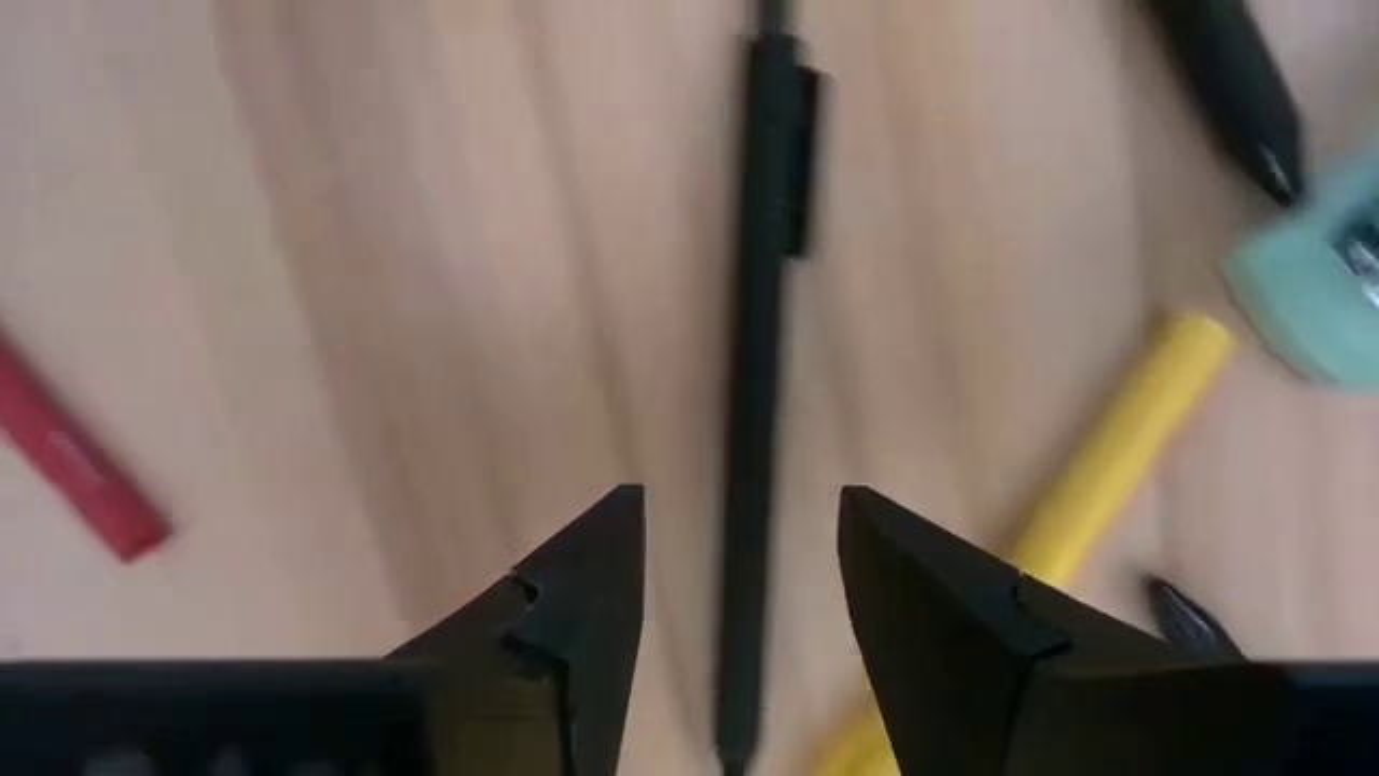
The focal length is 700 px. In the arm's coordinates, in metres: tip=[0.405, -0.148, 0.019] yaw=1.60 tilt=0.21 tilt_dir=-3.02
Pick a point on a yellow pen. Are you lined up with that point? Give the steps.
Yellow pen: pixel (1121, 453)
Where the gripper would land: (742, 482)
Gap right in the picture ≈ 0.066 m
Gap up in the picture ≈ 0.007 m
Picture right, in the arm's axes = (cos(yaw), sin(yaw)) = (cos(1.60), sin(1.60)) = (-0.029, 1.000)
Picture up, in the arm's axes = (-sin(yaw), cos(yaw)) = (-1.000, -0.029)
Move = gap right × picture right + gap up × picture up = 0.066 × (-0.029, 1.000) + 0.007 × (-1.000, -0.029) = (-0.009, 0.066) m
Goal = tip + move = (0.405, -0.148) + (-0.009, 0.066) = (0.396, -0.082) m
Length of the move = √((-0.009)² + 0.066²) = 0.067 m
Lined up (within 0.02 m)? 0.067 ≥ 0.02, so no
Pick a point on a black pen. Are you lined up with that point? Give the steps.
Black pen: pixel (765, 324)
Where the gripper would land: (742, 482)
Gap right in the picture ≈ 0.003 m
Gap up in the picture ≈ 0.029 m
Picture right, in the arm's axes = (cos(yaw), sin(yaw)) = (cos(1.60), sin(1.60)) = (-0.029, 1.000)
Picture up, in the arm's axes = (-sin(yaw), cos(yaw)) = (-1.000, -0.029)
Move = gap right × picture right + gap up × picture up = 0.003 × (-0.029, 1.000) + 0.029 × (-1.000, -0.029) = (-0.029, 0.002) m
Goal = tip + move = (0.405, -0.148) + (-0.029, 0.002) = (0.376, -0.146) m
Length of the move = √((-0.029)² + 0.002²) = 0.029 m
Lined up (within 0.02 m)? 0.029 ≥ 0.02, so no
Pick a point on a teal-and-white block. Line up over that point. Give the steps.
Teal-and-white block: pixel (1324, 257)
Where the gripper would land: (742, 482)
Gap right in the picture ≈ 0.091 m
Gap up in the picture ≈ 0.040 m
Picture right, in the arm's axes = (cos(yaw), sin(yaw)) = (cos(1.60), sin(1.60)) = (-0.029, 1.000)
Picture up, in the arm's axes = (-sin(yaw), cos(yaw)) = (-1.000, -0.029)
Move = gap right × picture right + gap up × picture up = 0.091 × (-0.029, 1.000) + 0.040 × (-1.000, -0.029) = (-0.043, 0.090) m
Goal = tip + move = (0.405, -0.148) + (-0.043, 0.090) = (0.362, -0.058) m
Length of the move = √((-0.043)² + 0.090²) = 0.100 m
Lined up already (within 0.02 m)? 0.100 ≥ 0.02, so no
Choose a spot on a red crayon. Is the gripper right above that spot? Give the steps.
Red crayon: pixel (76, 464)
Where the gripper would land: (742, 482)
Gap right in the picture ≈ -0.121 m
Gap up in the picture ≈ 0.003 m
Picture right, in the arm's axes = (cos(yaw), sin(yaw)) = (cos(1.60), sin(1.60)) = (-0.029, 1.000)
Picture up, in the arm's axes = (-sin(yaw), cos(yaw)) = (-1.000, -0.029)
Move = gap right × picture right + gap up × picture up = -0.121 × (-0.029, 1.000) + 0.003 × (-1.000, -0.029) = (0.001, -0.121) m
Goal = tip + move = (0.405, -0.148) + (0.001, -0.121) = (0.406, -0.269) m
Length of the move = √(0.001² + (-0.121)²) = 0.121 m
Lined up (within 0.02 m)? 0.121 ≥ 0.02, so no
